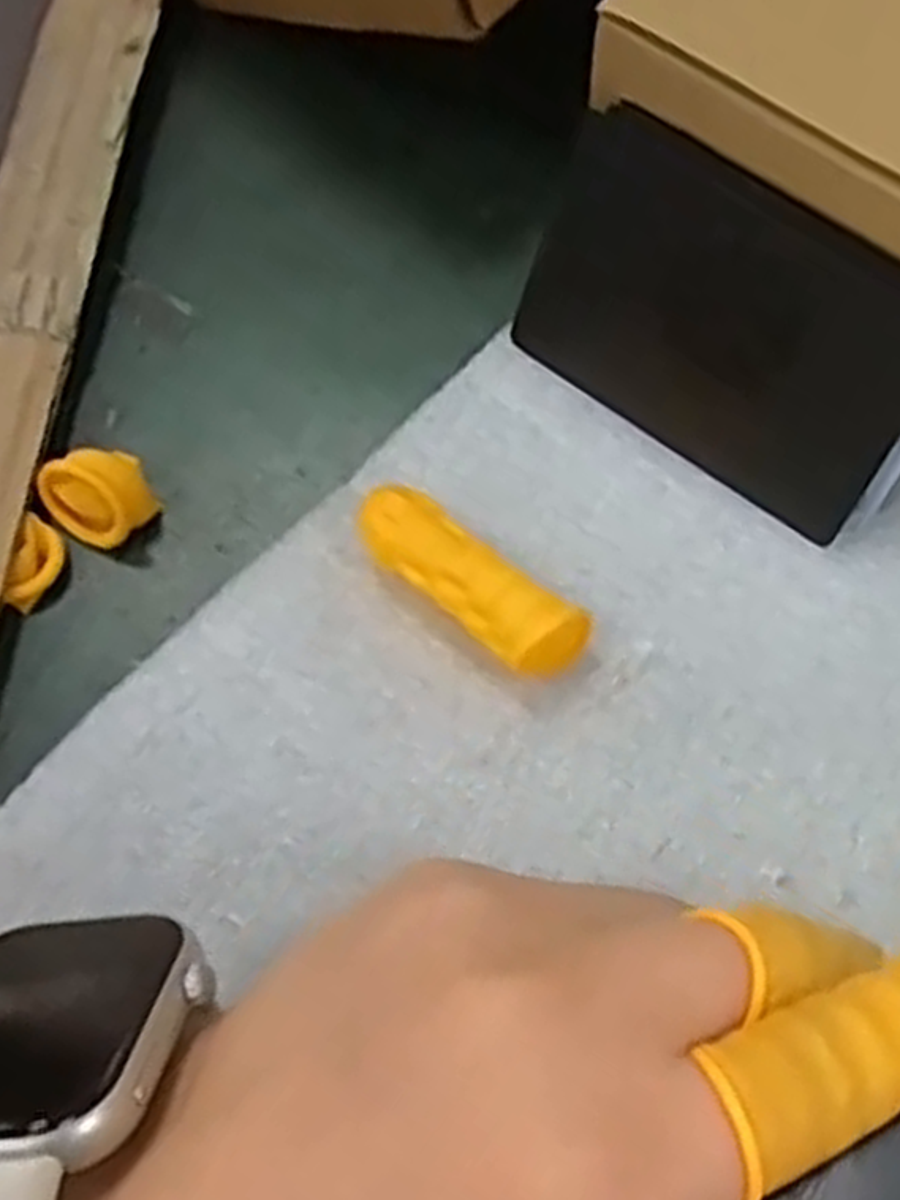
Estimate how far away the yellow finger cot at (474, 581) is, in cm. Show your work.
Edge pixels: (360, 503), (578, 661)
Actual span ≈ 5.4 cm
Span in pixels = √((578 - 360)² + (661 - 503)²) = 269 px
Focal length ≈ 1250 px
Distance from the camera = focal length × actual span / span in pixels = 1250 × 5.4 / 269 = 25.1 cm
